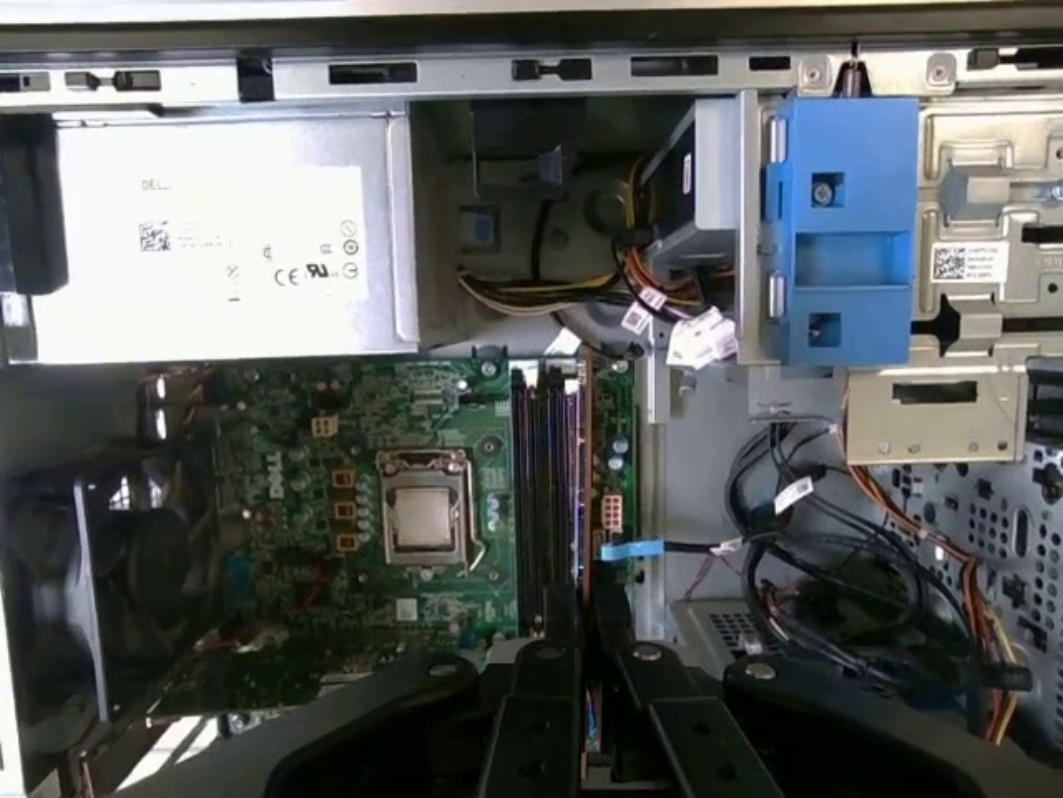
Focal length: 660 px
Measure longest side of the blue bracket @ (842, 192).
Approximately 3.2 in.

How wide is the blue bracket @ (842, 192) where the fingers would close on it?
Approximately 1.7 in.

